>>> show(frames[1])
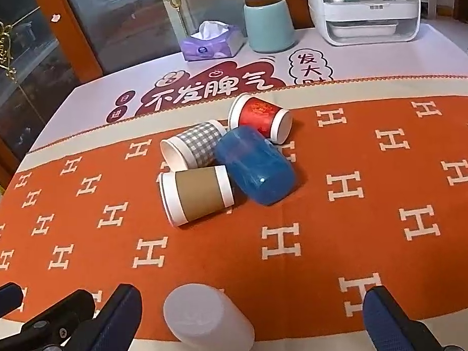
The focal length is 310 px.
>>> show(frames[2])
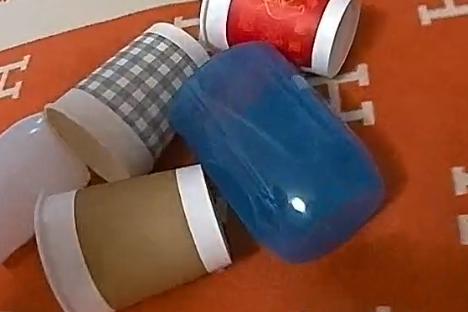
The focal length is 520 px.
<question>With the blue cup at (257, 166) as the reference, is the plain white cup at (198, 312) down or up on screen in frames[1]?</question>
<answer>down</answer>
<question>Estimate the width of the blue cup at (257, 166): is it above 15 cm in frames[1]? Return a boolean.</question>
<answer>false</answer>
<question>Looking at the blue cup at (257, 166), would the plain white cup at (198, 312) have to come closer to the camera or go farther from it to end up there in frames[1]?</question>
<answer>farther</answer>
